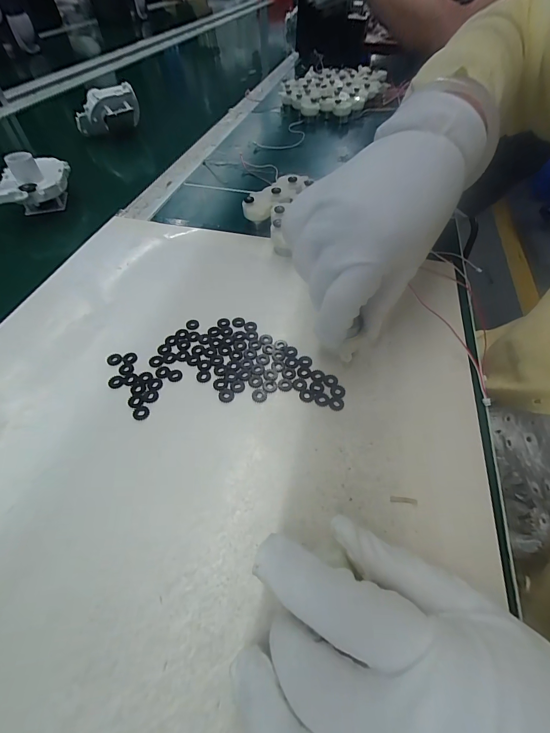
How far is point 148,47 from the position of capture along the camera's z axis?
3.107ft

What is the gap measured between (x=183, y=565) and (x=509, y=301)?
5.497 ft

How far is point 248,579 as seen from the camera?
0.16 meters

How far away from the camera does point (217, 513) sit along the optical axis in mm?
182

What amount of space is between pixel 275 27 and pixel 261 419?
8.869ft

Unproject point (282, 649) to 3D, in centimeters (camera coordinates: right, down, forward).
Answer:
(0.3, 11.1, 12.2)

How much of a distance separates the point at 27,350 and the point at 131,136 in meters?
0.49

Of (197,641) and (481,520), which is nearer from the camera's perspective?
(197,641)

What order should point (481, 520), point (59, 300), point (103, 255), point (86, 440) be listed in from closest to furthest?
point (481, 520) → point (86, 440) → point (59, 300) → point (103, 255)

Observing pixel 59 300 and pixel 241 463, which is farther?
pixel 59 300

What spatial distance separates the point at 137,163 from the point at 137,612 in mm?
703

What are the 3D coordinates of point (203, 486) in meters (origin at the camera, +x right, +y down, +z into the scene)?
(-0.044, 0.073, 0.191)

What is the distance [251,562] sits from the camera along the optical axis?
16.7cm

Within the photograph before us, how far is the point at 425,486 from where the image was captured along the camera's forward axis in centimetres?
18.8

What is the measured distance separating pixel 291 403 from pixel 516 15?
33.6 cm

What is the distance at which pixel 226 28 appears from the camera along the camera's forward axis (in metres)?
1.33

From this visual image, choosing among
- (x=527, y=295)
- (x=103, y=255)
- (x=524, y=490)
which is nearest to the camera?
(x=524, y=490)

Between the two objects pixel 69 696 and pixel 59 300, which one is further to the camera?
pixel 59 300

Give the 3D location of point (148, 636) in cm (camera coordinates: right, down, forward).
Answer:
(-6.0, 12.8, 14.9)

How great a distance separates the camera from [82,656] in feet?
0.47

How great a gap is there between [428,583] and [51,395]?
258mm

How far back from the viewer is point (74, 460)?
0.20 meters

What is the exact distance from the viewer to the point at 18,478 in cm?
19.0
